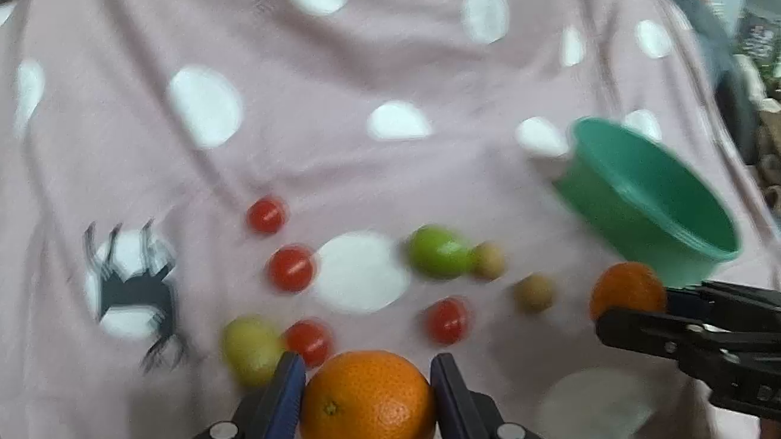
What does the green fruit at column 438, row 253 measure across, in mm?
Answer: 47 mm.
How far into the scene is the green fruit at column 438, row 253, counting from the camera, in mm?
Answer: 240 mm.
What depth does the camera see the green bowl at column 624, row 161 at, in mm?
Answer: 337 mm.
